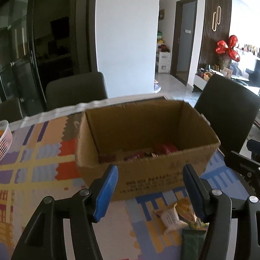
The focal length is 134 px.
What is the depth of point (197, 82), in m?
2.27
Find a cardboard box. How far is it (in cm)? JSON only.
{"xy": [147, 158], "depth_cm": 17.4}
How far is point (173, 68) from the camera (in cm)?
331.0
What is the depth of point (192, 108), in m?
0.28
